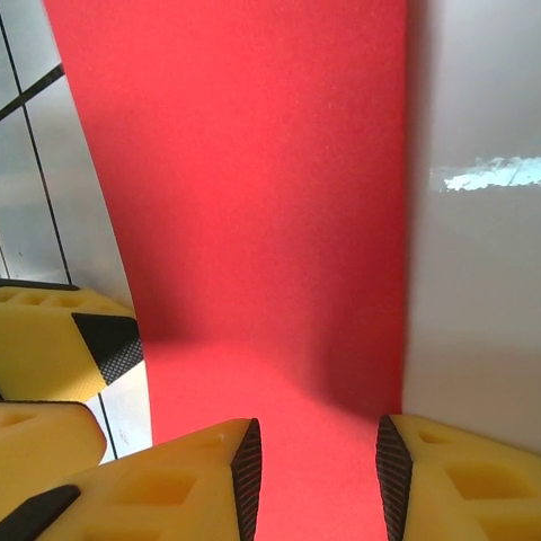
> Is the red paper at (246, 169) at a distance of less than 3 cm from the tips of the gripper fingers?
no
